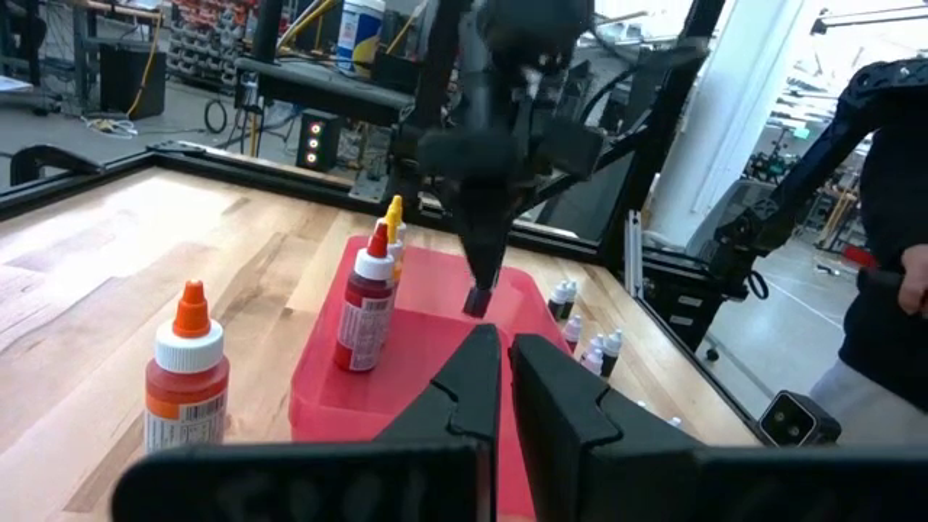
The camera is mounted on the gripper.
Operator: Could you work out how far sideways the hand must move to line up with the orange bottle @ (187, 380), in centimeters? Reply in plain English.
Robot: Compared with the fingertips, the orange bottle @ (187, 380) sits off to the side by 14.8 cm to the left.
Operator: would 5.8 cm of forward travel leave the gripper short of the orange bottle @ (187, 380)
Reply YES or NO.
Robot: YES
Operator: From the hand camera, give the orange bottle @ (187, 380)'s vertical offset from the gripper centerline. Use centimeters. Reply in plain English.
Robot: In the gripper's own frame, the orange bottle @ (187, 380)'s up/down displacement from the approach line is 7.6 cm down.
